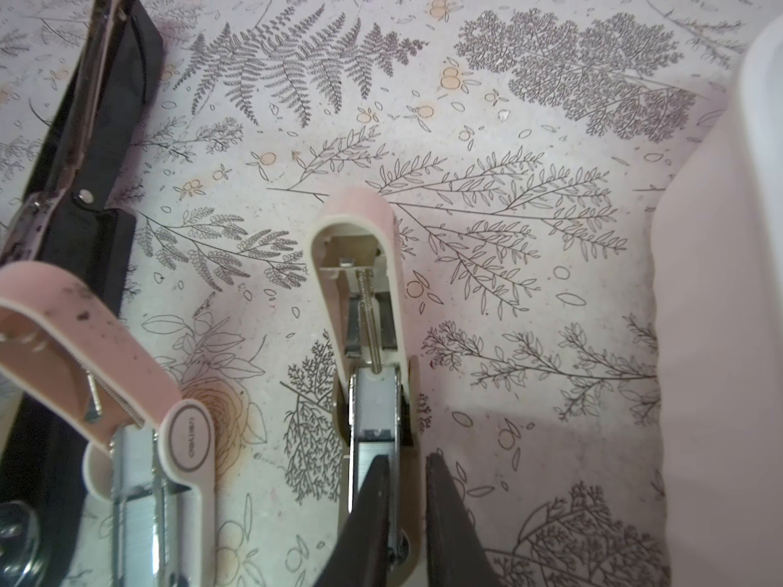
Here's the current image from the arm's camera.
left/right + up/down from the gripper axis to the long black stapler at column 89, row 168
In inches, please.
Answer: It's 5.8in to the left and 2.5in up in the gripper's frame.
